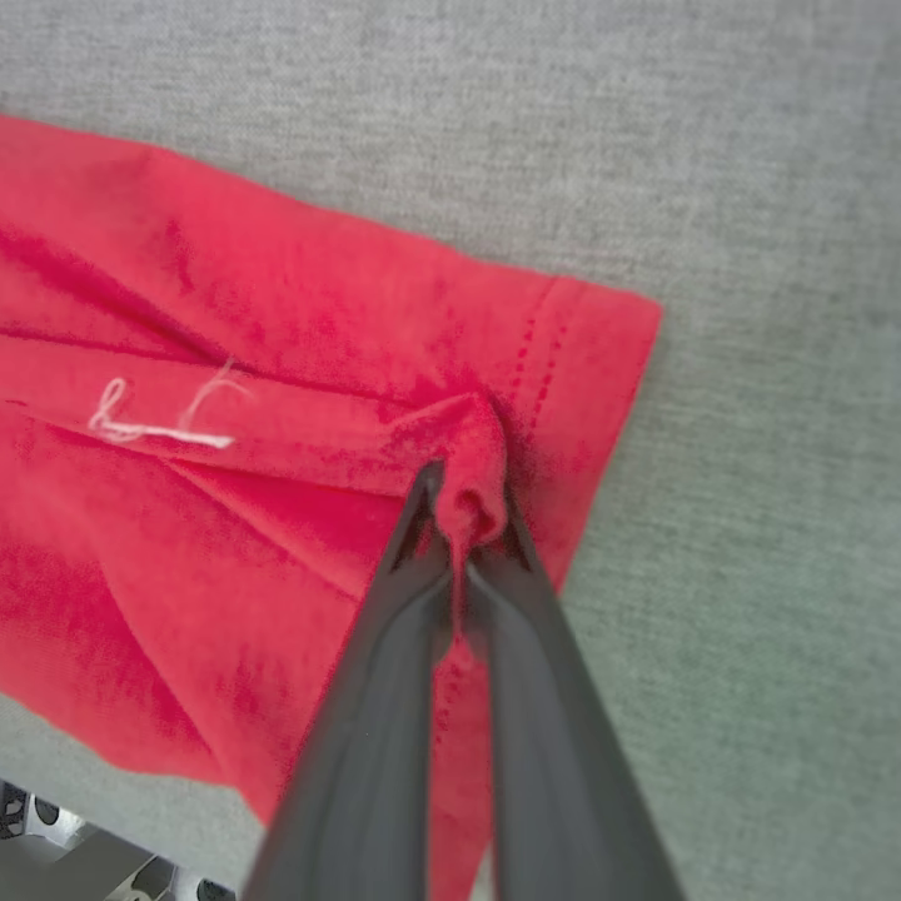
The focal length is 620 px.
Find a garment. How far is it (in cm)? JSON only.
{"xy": [29, 413], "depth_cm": 12.2}
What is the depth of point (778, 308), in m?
0.096
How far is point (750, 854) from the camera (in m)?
0.108
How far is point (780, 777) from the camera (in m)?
0.105
